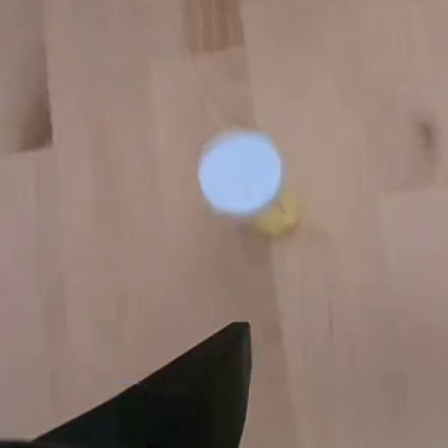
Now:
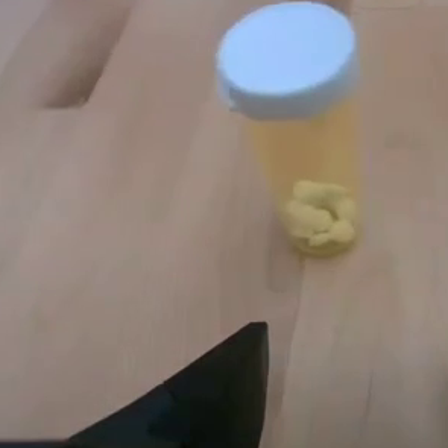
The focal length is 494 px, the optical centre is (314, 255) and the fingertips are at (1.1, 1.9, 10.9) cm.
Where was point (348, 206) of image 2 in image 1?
[289, 199]
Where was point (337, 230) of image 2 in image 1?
[287, 219]
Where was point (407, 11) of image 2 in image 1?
out of view
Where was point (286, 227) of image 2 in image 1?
[252, 229]
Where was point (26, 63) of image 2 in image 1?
out of view
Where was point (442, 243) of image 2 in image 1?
[357, 212]
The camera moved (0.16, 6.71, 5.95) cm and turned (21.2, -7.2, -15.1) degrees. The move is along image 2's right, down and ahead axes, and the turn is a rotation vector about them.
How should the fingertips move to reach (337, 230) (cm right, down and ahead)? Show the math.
In image 1: (287, 219)
Lens distortion: small
With the camera's turn undone = (287, 219) rotated by (-21.2, 7.2, 15.1) degrees = (335, 407)
Parallax in y = 407 - 230 = 177 px
Pixels from centre = 407 - 255 = 152 px
Depth = (focal length * move down - pixels from centre * move ahead) / parallax = (494 * 6.71 - 152 * 5.95) / 177 = (3314.74 - 904.4) / 177 = 2410.34 / 177 = 13.6 cm
Right of the camera = (x - centre x) * depth / focal length = (337 - 314) * 13.6 / 494 = 0.6 cm
Down from the camera = (y - centre y) * depth / focal length = (230 - 255) * 13.6 / 494 = -0.7 cm
Offset = (right, down, depth) - fingertips = (0.6, -0.7, 13.6) - (1.1, 1.9, 10.9) = (-0.5, -2.6, 2.7) cm
Would closing now pinch that exact spot? no
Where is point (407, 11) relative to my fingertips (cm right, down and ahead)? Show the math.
In image 1: out of view, so can't triangulate
Estimated depth ≈ 18.5 cm
Right of the camera = (x - centre x) * depth / focal length = (407 - 314) * 18.5 / 494 = 3.5 cm
Down from the camera = (y - centre y) * depth / focal length = (11 - 255) * 18.5 / 494 = -9.1 cm
Offset = (right, down, depth) - fingertips = (3.5, -9.1, 18.5) - (1.1, 1.9, 10.9) = (2.4, -11.0, 7.6) cm
Would closing now pinch that exact spot? no
